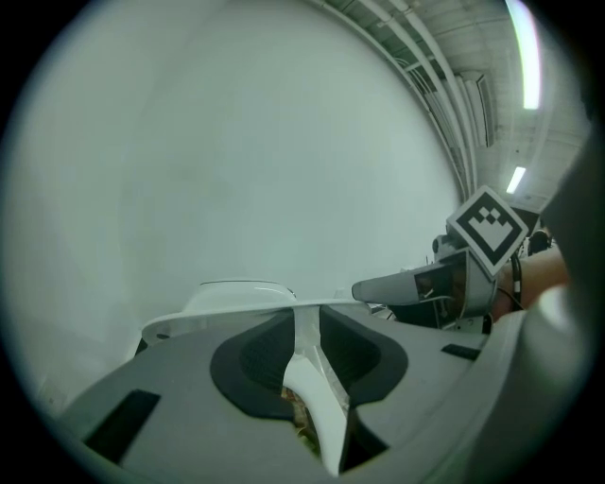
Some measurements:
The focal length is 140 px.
[INFO] estimated depth of the surface at (x=281, y=286): 40 cm
[INFO] depth reading for the surface at (x=307, y=285): 78 cm
[INFO] nearest to cam (the surface at (x=186, y=178)|the surface at (x=287, y=234)): the surface at (x=186, y=178)
[INFO] camera range to the surface at (x=386, y=257): 105 cm
